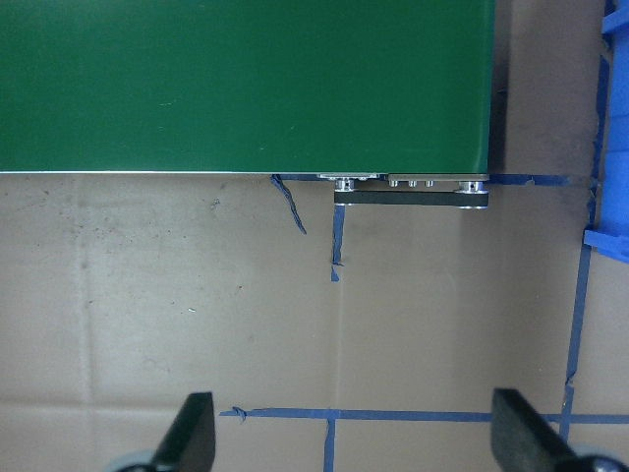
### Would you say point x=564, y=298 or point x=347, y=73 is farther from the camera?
point x=564, y=298

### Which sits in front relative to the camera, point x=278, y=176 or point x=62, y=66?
point x=62, y=66

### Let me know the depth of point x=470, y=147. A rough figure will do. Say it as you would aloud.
thirty-six centimetres

